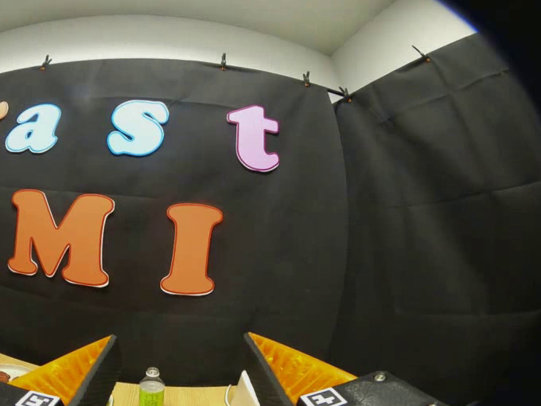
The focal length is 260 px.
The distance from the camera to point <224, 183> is 80.5 cm.
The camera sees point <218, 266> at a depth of 74.0 cm.
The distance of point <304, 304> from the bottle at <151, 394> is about 59.1 cm.
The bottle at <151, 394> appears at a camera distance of 37.1 cm.
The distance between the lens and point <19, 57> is 74.7 cm.
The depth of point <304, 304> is 83.3 cm.
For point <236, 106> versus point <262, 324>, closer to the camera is point <262, 324>.
